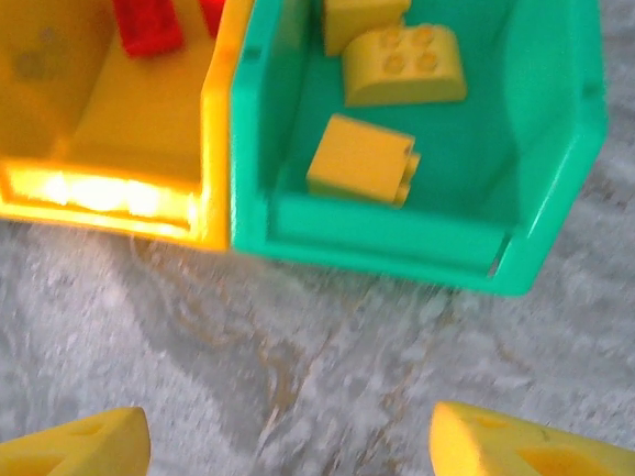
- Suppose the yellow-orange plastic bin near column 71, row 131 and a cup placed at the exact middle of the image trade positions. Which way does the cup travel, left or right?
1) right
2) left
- 2)
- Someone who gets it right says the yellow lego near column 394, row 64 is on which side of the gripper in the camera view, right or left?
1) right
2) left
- 1)
